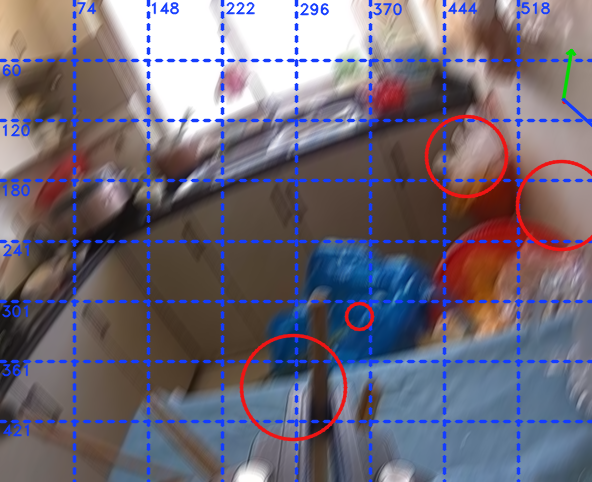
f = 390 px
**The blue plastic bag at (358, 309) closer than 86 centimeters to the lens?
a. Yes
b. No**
a

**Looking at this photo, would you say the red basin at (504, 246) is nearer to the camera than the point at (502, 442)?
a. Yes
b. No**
b

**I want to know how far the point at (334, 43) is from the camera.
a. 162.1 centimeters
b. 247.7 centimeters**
a

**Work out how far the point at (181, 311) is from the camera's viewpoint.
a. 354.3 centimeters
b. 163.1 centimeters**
b

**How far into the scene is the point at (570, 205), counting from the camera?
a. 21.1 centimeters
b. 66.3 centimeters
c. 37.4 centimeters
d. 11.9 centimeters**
b

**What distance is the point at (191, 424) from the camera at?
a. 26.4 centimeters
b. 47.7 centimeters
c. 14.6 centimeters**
b

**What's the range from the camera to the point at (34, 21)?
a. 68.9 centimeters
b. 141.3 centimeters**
b

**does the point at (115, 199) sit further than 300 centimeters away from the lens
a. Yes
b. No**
b

